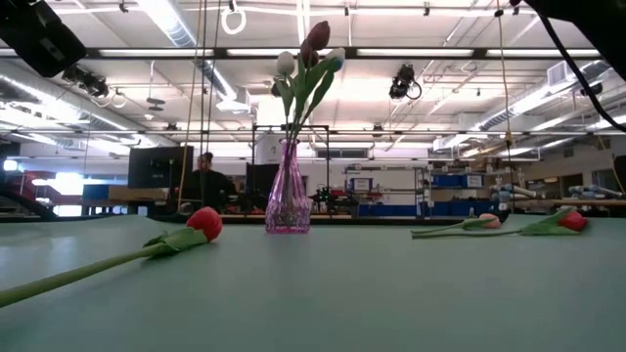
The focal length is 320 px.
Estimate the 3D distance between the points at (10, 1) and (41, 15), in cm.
3.2
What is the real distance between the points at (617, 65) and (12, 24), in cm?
65.1
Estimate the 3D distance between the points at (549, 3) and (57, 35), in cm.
57.5
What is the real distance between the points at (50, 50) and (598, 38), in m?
0.631
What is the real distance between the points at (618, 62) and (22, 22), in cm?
63.6
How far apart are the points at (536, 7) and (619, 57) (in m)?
0.104
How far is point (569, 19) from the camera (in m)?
0.352
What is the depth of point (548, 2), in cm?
34.9
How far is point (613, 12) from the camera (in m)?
0.324
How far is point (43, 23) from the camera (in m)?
0.320
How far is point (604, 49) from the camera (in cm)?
35.3
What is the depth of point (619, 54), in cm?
34.8
